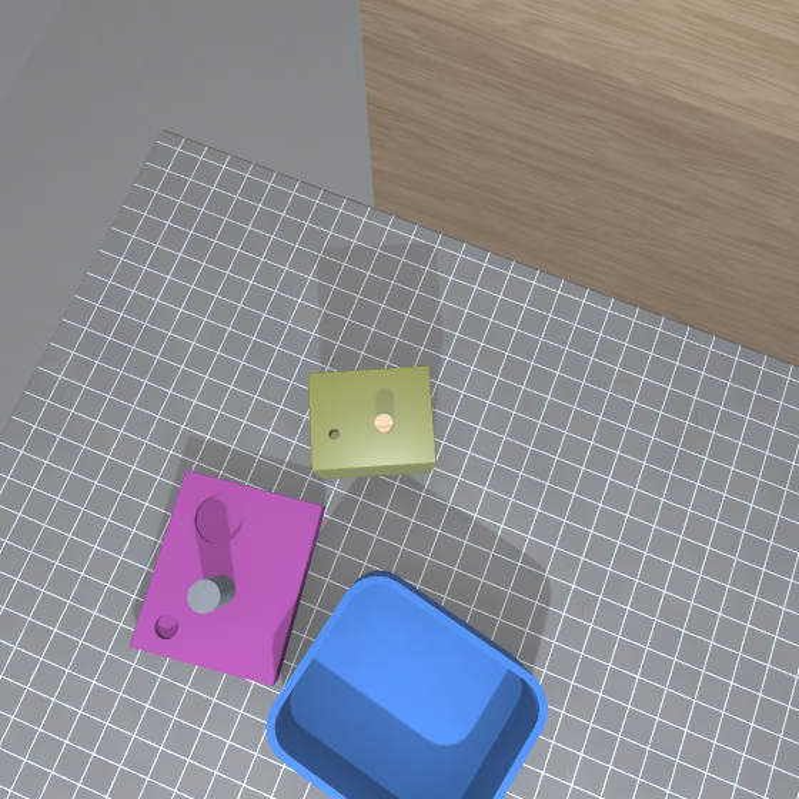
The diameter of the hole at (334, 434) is 0.6 centimeters.
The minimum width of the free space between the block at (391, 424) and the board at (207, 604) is 1.6 centimeters.
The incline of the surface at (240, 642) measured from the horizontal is 0 deg.
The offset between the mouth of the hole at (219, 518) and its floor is 0.4 centimeters.
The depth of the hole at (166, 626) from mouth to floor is 0.6 centimeters.
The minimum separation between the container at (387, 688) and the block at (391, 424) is 5.9 centimeters.
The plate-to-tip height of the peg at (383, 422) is 1.0 centimeters.
